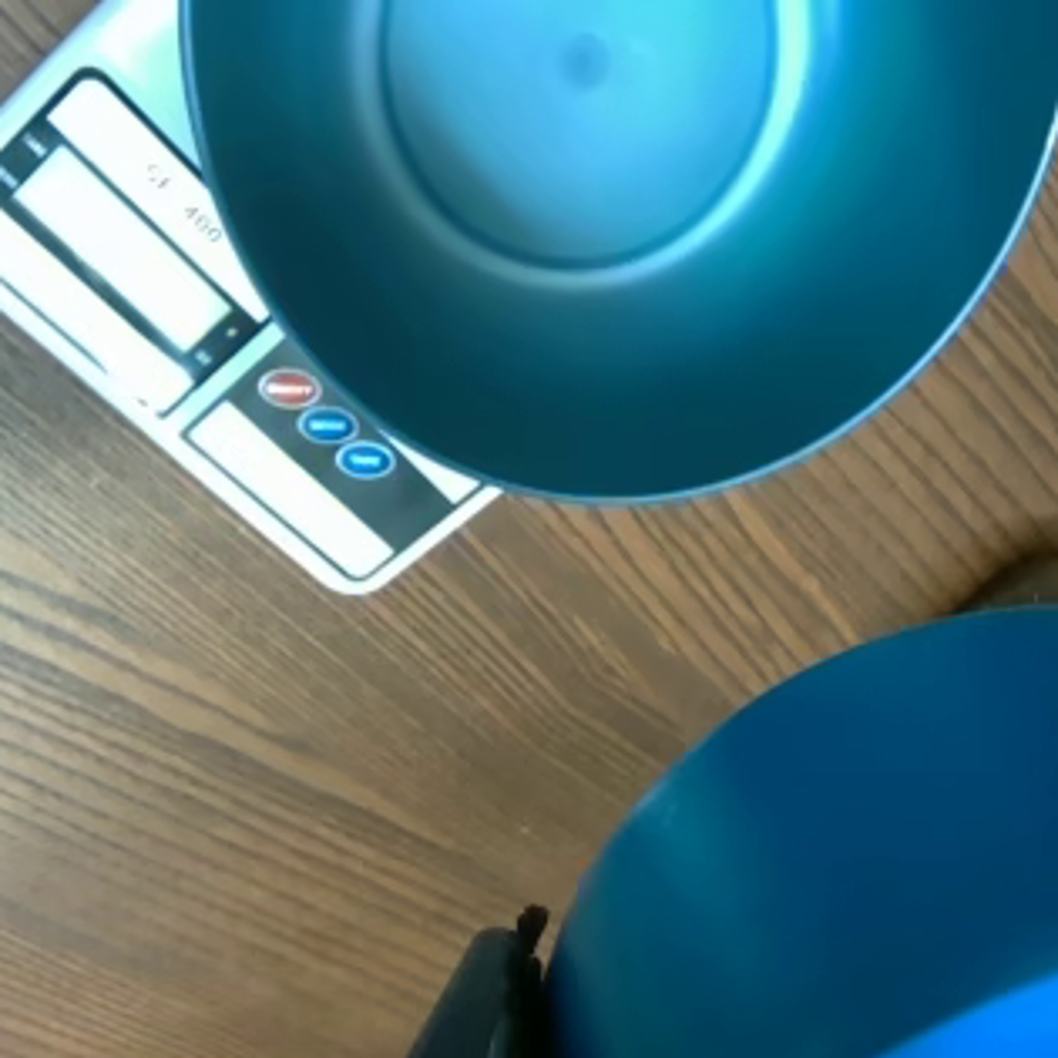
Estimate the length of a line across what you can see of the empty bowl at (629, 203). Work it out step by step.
Physical span: about 15.4 cm
Opposite edges: (240, 250), (1005, 250)
Span in the image = 1005 - 240 = 765 px
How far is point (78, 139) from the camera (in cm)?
24.9
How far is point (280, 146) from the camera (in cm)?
21.4
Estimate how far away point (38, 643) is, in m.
0.328
